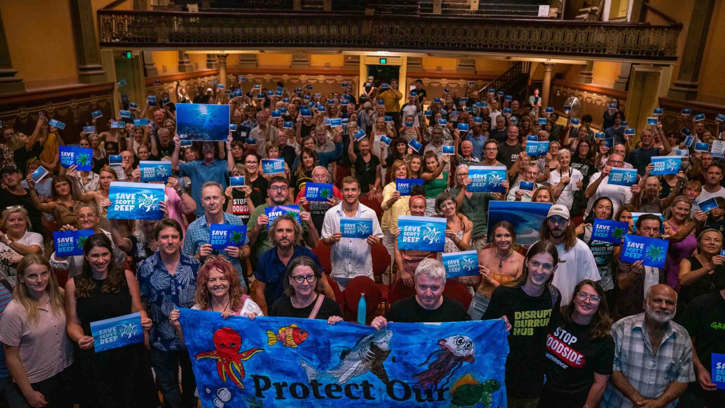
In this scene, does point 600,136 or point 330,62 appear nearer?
point 600,136

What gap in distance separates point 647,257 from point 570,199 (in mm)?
2450

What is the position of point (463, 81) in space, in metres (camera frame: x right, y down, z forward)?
(4.82, -5.89, 24.00)

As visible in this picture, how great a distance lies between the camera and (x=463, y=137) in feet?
32.6

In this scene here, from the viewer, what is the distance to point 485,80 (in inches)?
939

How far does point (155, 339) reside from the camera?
379cm

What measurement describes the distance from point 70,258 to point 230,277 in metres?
2.03

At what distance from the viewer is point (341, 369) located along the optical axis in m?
3.41

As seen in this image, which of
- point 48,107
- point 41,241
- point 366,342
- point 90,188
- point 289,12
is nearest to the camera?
point 366,342

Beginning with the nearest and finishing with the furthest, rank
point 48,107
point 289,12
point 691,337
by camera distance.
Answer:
point 691,337 < point 48,107 < point 289,12

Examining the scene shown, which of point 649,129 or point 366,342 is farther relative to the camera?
point 649,129

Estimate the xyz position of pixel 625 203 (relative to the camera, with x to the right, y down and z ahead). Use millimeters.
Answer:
(3202, -7, 6090)

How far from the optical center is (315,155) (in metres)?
7.11

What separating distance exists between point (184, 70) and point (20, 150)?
48.2 ft

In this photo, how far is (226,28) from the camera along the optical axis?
16.2m

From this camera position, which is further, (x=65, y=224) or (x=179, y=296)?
(x=65, y=224)

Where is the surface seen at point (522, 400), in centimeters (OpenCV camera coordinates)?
(113, 138, 353)

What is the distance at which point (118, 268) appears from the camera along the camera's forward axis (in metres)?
3.67

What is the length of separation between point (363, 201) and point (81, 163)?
363cm

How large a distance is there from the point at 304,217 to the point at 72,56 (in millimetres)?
12162

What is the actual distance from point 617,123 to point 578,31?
5.41m

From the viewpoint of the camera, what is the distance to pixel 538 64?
21734 millimetres

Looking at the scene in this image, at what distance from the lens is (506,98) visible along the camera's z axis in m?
14.0
